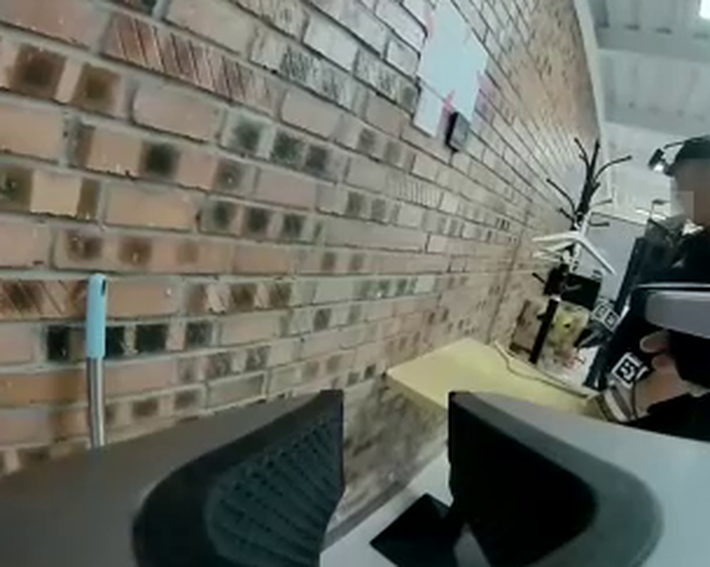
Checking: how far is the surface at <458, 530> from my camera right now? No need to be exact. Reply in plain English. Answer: The depth is 47 inches.
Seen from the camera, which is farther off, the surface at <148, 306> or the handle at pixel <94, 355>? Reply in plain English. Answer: The surface at <148, 306>, it's more distant.
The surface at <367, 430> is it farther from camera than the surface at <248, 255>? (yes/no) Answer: yes
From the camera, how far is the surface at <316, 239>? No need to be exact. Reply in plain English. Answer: 25 inches.
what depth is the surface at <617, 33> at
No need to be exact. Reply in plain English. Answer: 71 inches, roughly.
